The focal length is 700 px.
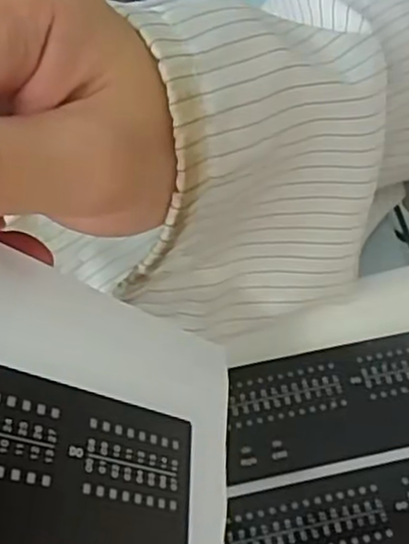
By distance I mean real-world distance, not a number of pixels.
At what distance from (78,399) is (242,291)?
85mm

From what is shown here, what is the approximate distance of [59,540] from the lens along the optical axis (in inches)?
5.55

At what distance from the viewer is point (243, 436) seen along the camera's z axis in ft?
0.776

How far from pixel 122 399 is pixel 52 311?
0.084 ft

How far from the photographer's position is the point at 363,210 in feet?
0.769

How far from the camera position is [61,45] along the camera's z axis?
5.53 inches

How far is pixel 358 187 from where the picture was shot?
22.9 centimetres

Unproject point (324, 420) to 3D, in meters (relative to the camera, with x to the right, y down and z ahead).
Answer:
(0.038, 0.047, 0.239)

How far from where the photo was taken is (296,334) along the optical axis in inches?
9.86

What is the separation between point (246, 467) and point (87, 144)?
0.427 feet

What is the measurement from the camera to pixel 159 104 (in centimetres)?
15.6

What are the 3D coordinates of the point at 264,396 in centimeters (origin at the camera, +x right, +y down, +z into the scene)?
(2.0, 4.0, 24.3)

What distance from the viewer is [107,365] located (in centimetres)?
16.0

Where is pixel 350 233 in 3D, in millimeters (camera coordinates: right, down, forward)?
(49, -14, 239)

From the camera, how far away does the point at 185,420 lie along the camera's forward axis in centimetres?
17.4

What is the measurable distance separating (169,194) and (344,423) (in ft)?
0.368

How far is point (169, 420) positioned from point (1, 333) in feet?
0.158
